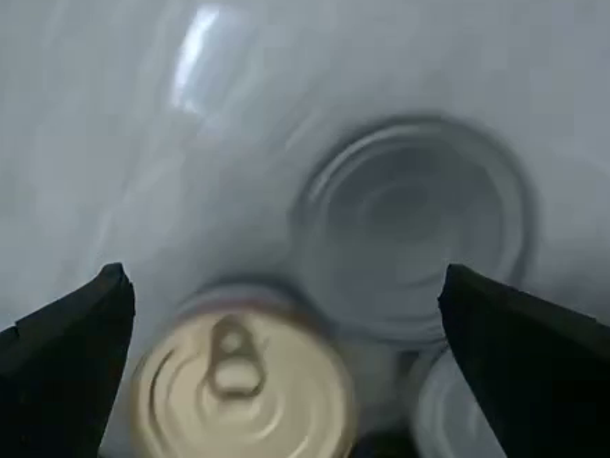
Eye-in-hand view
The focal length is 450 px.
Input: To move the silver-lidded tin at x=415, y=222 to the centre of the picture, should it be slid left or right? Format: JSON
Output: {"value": "left"}
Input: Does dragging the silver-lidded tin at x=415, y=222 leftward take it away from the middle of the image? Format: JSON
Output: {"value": "no"}
